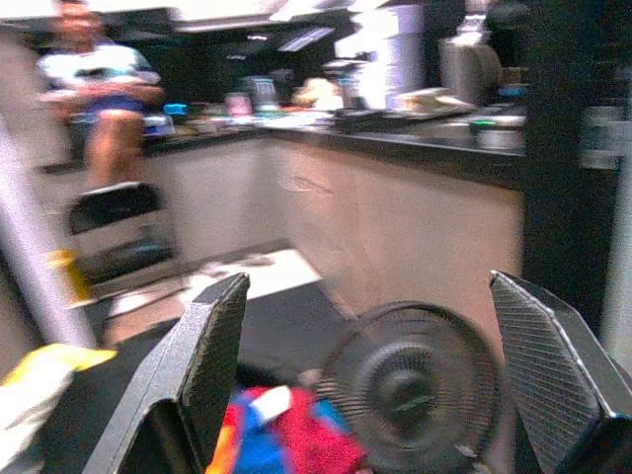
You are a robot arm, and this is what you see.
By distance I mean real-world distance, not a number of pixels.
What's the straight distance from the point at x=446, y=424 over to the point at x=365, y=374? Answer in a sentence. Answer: The vector from the point at x=446, y=424 to the point at x=365, y=374 has a length of 16.0 centimetres.
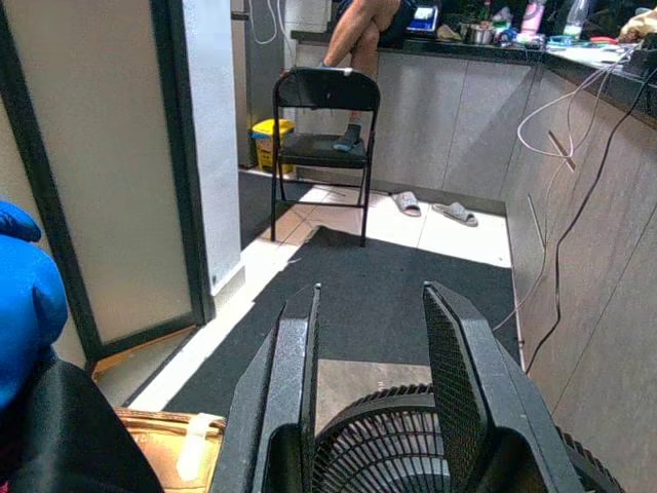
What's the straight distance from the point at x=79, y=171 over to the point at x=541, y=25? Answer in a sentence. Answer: The vector from the point at x=79, y=171 to the point at x=541, y=25 has a length of 198.9 centimetres.
